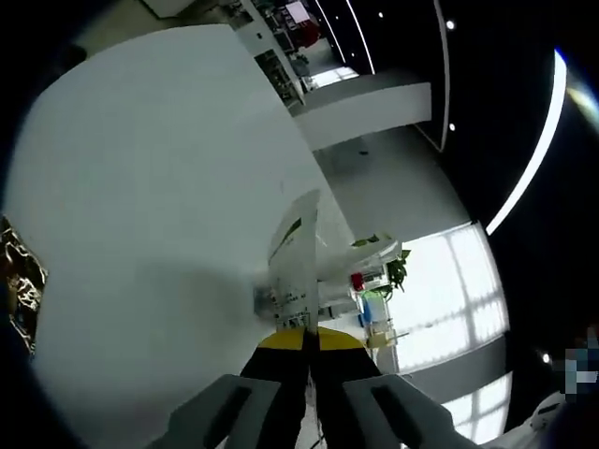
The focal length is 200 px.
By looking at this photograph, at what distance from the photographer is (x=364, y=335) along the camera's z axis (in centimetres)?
98.1

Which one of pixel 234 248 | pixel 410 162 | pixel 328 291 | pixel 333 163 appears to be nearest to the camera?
pixel 328 291

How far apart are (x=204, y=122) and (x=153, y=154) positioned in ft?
0.385

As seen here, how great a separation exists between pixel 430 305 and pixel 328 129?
267.2 centimetres

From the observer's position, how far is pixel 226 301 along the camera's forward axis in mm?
189

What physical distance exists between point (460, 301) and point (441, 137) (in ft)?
8.193

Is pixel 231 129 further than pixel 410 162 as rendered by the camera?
No

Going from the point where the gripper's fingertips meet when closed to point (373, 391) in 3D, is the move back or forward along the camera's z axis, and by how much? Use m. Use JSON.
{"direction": "back", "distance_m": 0.075}

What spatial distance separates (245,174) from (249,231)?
0.331 ft

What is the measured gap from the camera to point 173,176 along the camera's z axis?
159 mm

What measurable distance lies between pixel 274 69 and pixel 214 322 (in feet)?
12.759

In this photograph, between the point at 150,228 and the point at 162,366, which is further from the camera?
the point at 150,228

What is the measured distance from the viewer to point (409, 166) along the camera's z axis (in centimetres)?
273.4

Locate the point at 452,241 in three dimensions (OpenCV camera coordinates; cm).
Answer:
(198.2, 6.7, 220.4)

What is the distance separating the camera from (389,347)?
1.989 metres

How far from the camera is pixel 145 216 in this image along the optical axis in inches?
4.80

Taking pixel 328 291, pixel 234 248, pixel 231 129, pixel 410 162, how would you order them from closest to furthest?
pixel 328 291 < pixel 234 248 < pixel 231 129 < pixel 410 162

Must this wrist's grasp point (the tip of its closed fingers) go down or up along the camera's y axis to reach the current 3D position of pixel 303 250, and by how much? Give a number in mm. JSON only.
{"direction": "up", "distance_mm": 43}

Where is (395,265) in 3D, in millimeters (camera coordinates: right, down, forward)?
(514, 167, 1085)

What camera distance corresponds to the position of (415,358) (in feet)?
6.094

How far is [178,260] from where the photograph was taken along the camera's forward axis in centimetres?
14.7

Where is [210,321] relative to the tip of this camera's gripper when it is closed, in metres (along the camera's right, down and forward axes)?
(-0.091, 0.030, 0.035)

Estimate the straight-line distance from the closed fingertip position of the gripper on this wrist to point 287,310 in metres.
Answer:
0.012

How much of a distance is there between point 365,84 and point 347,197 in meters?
1.715

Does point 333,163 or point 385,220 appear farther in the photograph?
point 333,163

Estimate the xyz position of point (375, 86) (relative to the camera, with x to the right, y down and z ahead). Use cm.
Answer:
(85.7, -191.9, 187.6)

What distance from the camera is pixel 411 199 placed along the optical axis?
2562mm
